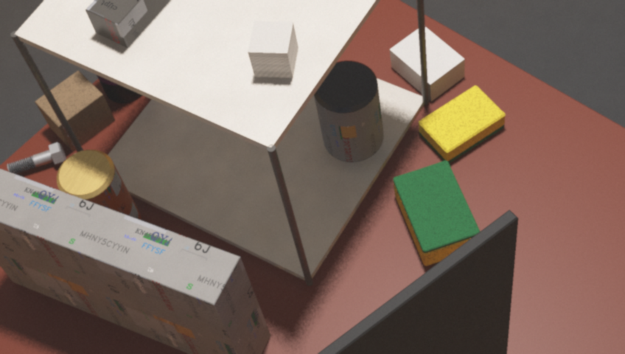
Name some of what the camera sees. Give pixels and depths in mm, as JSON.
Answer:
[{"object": "sponge", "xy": [435, 211], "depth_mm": 1172}, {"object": "box", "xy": [77, 109], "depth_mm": 1289}]

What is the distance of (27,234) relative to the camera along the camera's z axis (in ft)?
3.448

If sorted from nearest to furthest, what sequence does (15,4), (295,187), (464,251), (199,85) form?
(464,251) → (199,85) → (295,187) → (15,4)

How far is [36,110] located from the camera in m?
2.382

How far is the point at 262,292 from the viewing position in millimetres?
1187

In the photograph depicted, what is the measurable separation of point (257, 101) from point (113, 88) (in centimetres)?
40.3

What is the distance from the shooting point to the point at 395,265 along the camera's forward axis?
1.184m

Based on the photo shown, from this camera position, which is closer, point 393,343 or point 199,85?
point 393,343

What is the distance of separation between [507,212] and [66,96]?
79.9 cm

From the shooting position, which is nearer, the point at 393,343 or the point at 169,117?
the point at 393,343

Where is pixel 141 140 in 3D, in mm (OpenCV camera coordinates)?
(-215, -46, 1312)

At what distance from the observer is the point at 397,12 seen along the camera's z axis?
4.536 ft

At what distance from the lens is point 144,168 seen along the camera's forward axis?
1.288 metres

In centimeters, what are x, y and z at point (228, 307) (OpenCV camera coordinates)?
(-8.2, 12.6, 101.1)

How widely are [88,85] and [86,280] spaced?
31.2 cm

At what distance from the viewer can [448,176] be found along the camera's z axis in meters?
1.194

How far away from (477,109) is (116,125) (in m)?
0.458

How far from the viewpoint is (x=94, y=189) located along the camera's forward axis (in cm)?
114.2
